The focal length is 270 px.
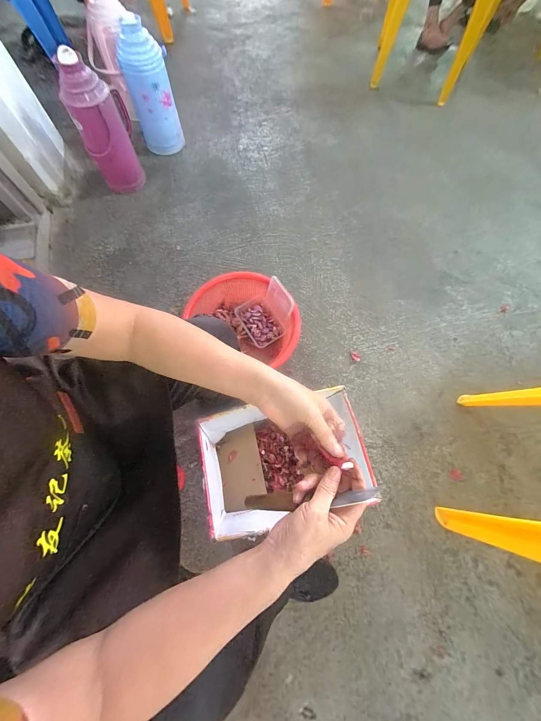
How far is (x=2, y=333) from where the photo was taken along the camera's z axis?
23.0 centimetres

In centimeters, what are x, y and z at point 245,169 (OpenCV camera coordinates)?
(-10.7, -83.0, 117.4)

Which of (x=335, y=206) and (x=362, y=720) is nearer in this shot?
(x=362, y=720)

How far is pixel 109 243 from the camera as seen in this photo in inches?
40.22

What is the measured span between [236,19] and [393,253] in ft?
6.381

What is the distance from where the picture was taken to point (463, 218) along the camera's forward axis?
1094mm

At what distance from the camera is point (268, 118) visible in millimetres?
1272

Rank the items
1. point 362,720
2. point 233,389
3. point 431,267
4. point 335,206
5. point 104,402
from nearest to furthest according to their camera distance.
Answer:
1. point 233,389
2. point 104,402
3. point 362,720
4. point 431,267
5. point 335,206

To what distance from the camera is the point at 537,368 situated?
35.23 inches

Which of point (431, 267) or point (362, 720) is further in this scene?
point (431, 267)

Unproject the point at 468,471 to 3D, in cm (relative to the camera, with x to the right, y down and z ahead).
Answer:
(58.1, 32.6, 79.5)

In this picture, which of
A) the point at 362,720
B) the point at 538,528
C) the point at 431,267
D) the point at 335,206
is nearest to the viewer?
the point at 538,528

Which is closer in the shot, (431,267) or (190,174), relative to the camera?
(431,267)

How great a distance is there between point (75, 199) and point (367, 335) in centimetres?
125.1

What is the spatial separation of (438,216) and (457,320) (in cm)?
46.0

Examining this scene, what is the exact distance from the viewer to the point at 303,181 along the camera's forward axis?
1158mm

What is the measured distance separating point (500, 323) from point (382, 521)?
31.26 inches

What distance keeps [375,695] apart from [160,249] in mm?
1424

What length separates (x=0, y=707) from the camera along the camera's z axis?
0.194m

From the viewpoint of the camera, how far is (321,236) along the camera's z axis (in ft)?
3.478

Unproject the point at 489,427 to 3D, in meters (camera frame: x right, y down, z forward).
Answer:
(0.673, 0.205, 0.831)

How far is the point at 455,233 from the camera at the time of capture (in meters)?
1.074

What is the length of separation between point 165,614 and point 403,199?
4.575ft
